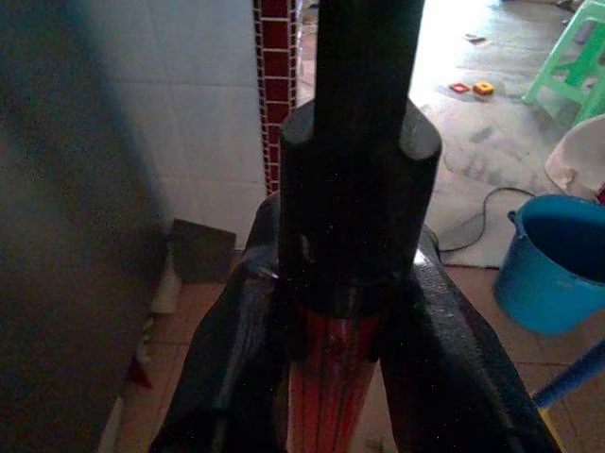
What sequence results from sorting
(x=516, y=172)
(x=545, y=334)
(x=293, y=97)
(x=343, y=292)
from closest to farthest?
1. (x=343, y=292)
2. (x=293, y=97)
3. (x=545, y=334)
4. (x=516, y=172)

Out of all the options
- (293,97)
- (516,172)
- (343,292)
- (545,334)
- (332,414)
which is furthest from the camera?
(516,172)

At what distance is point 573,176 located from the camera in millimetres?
1244

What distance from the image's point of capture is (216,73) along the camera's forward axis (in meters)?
0.710

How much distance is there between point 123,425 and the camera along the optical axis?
78.2cm

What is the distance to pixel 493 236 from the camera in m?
1.134

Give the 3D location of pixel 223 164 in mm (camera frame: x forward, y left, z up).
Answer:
(865, 188, 133)

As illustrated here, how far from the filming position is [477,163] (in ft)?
4.528

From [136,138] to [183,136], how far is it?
0.337 ft

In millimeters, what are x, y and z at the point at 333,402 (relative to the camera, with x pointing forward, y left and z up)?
(93, -6, -43)

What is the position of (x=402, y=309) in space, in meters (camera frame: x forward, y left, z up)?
(0.069, -0.017, -0.015)

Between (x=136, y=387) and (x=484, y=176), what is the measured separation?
1.203 meters

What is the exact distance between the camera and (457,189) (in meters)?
1.282

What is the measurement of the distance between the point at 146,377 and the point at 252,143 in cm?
55.7

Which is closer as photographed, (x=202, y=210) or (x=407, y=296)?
(x=407, y=296)

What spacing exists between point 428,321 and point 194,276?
98.1 centimetres

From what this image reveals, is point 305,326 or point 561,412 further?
point 561,412

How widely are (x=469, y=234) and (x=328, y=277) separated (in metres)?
1.173

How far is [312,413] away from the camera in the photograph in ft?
0.327

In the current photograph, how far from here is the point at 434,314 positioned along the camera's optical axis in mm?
62

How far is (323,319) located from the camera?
0.232 ft

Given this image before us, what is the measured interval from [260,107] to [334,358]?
72.6 cm

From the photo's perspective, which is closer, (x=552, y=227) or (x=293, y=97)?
(x=293, y=97)
